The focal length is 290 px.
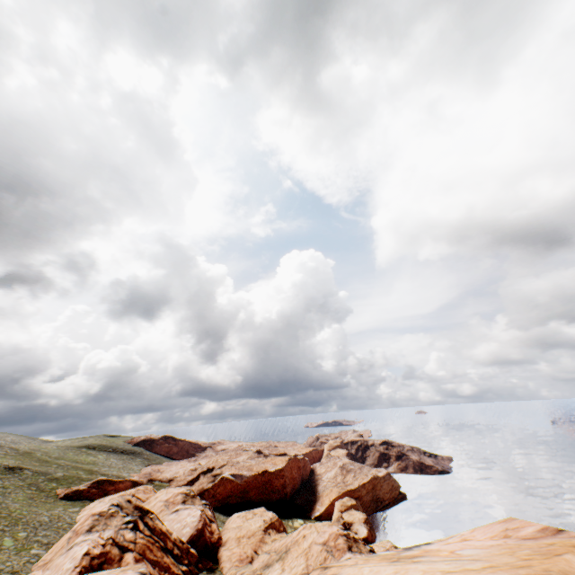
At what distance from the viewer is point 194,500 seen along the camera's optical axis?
45719 millimetres

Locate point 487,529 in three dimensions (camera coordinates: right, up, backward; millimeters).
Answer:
(4837, -5859, -6957)

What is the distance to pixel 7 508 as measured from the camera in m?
39.2

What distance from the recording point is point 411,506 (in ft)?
226

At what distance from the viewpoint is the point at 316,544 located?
121 ft

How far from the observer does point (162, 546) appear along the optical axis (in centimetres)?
3197

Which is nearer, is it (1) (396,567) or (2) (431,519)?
(1) (396,567)

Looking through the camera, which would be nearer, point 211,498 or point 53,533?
point 53,533

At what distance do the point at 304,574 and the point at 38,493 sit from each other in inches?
1788

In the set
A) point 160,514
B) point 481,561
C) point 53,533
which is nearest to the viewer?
point 481,561

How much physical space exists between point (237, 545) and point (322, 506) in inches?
1232

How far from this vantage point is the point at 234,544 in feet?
132

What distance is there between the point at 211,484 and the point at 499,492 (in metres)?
71.8

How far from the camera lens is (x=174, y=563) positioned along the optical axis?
32.0m

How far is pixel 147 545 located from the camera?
30250mm

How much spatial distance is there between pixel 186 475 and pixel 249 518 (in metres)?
27.1

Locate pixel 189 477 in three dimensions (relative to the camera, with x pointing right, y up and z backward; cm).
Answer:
(-2312, -4465, -6756)

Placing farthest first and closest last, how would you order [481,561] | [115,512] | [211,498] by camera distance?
[211,498] > [115,512] > [481,561]

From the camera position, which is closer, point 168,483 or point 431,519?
point 431,519

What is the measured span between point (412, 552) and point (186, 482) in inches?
2959

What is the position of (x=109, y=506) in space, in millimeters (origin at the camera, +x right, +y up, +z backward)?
(-20722, -25420, -33406)

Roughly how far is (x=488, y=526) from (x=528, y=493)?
9497 centimetres

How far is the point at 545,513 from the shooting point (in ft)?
197
